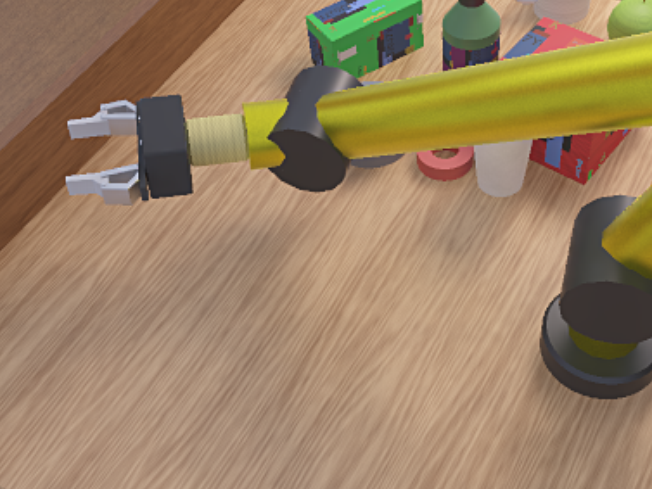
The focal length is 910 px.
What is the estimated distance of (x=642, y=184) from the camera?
3.184ft

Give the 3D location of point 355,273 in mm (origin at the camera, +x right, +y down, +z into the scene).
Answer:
(31, 30, 935)

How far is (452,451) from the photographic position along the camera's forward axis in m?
0.80

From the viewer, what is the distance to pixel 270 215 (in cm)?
99.8

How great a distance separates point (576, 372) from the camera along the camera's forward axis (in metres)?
0.80

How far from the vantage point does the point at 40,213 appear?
40.79 inches

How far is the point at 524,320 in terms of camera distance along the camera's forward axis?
0.88 meters

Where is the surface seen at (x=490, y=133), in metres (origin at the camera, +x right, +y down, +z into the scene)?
(0.131, -0.088, 0.721)

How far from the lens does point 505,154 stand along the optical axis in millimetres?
920

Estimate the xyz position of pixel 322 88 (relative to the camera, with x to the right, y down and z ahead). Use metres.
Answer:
(-0.003, -0.149, 0.871)

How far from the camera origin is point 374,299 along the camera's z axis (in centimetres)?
91.2

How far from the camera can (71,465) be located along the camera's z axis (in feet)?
2.73
